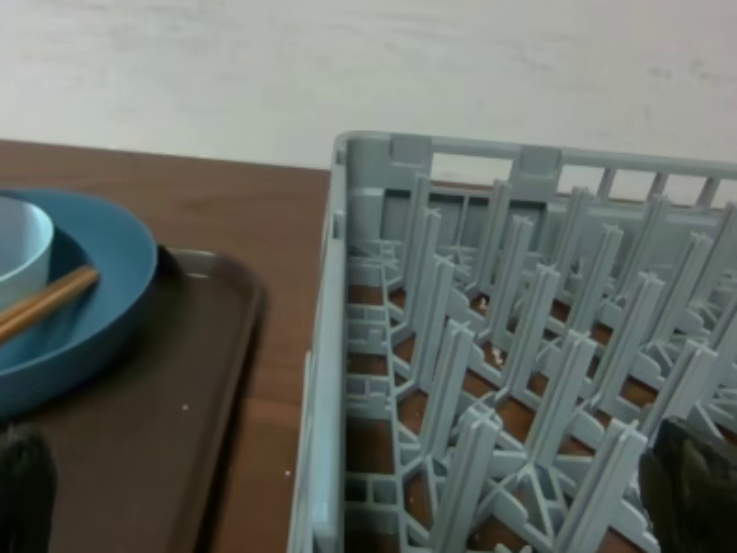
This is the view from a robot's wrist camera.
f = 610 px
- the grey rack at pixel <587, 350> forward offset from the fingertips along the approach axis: 14.7 centimeters
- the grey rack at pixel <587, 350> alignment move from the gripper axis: right: 10.6 centimeters, down: 7.4 centimeters
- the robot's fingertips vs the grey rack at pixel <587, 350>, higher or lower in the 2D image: lower
